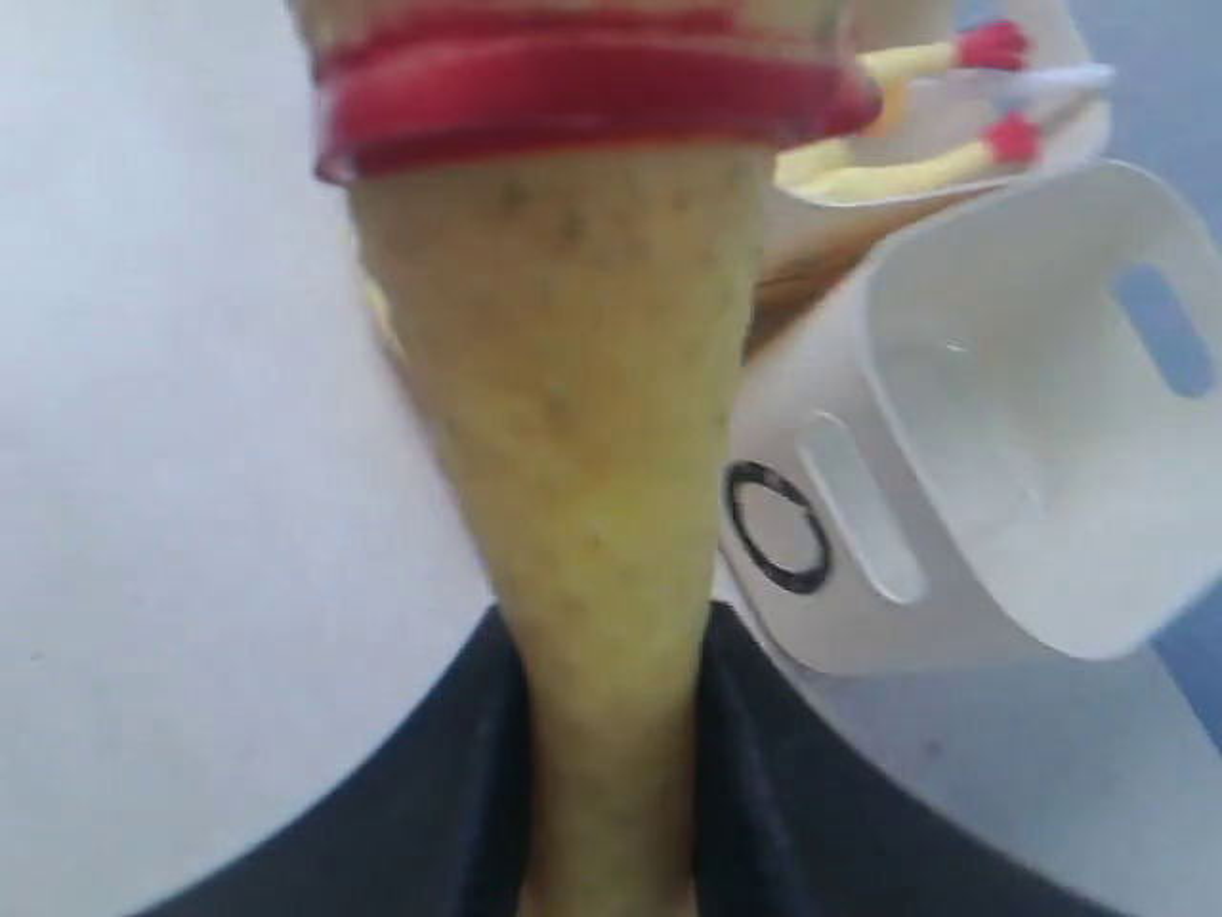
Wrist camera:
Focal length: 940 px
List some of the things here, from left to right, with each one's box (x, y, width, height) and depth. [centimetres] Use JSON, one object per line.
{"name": "white plastic container", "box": [722, 162, 500, 510], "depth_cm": 54.1}
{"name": "black ring", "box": [724, 460, 108, 136], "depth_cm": 39.7}
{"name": "white plastic container", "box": [762, 0, 349, 283], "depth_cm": 37.7}

